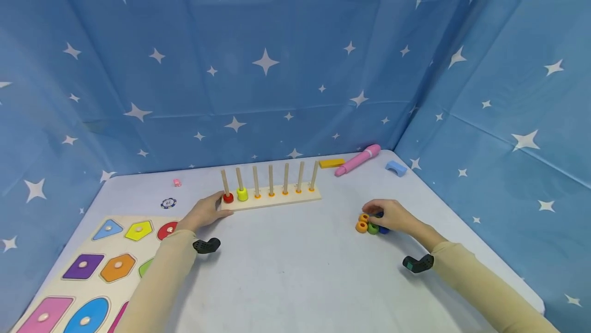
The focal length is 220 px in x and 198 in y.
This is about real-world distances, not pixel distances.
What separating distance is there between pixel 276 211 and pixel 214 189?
22.1cm

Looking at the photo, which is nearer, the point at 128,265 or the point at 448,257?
the point at 448,257

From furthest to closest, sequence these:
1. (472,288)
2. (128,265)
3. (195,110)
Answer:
(195,110) → (128,265) → (472,288)

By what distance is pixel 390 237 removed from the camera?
54.9 cm

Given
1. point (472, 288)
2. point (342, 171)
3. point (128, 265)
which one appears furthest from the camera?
point (342, 171)

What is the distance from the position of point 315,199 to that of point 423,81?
0.524 m

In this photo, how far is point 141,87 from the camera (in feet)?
1.659

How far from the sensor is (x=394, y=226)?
0.496m

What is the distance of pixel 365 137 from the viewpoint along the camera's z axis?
2.622 feet

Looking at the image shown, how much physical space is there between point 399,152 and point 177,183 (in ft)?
2.614

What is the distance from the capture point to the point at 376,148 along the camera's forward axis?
80.3 cm

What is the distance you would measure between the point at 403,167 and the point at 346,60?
42.6 centimetres

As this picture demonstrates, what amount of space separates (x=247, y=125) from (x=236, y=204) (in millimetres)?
257

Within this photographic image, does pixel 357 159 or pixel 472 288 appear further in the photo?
pixel 357 159

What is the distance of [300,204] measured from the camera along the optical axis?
634mm

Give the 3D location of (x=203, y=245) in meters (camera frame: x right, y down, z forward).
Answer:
(-0.181, 0.180, 0.447)

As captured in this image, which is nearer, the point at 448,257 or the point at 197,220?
the point at 448,257

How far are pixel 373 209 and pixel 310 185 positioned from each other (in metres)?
0.193

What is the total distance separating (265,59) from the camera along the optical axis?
20.11 inches

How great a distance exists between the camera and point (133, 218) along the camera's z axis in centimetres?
56.0

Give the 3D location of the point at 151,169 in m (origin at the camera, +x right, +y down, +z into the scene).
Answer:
(-0.455, 0.011, 0.703)

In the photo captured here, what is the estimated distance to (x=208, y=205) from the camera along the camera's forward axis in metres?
0.535

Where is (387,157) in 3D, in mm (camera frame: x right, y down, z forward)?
(362, -40, 822)
